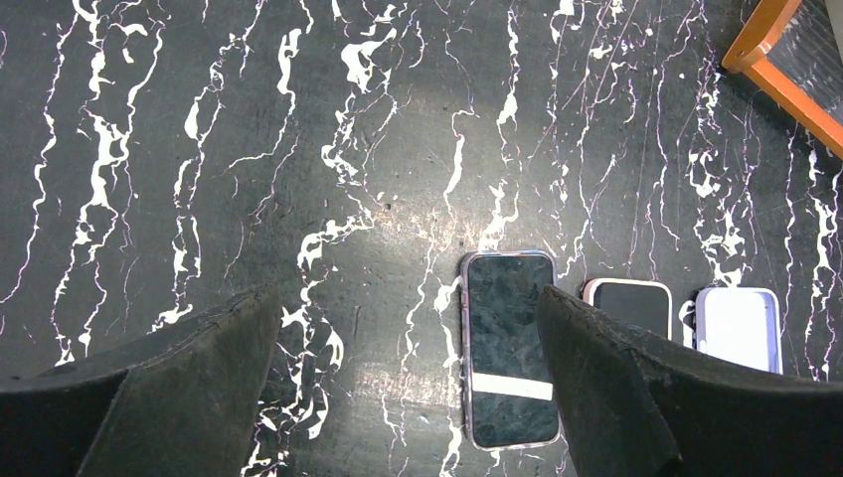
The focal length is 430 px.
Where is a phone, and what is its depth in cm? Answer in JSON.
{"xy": [510, 404], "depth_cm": 33.2}
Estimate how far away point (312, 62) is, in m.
0.326
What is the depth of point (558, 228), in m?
0.351
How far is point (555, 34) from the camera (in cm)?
36.1
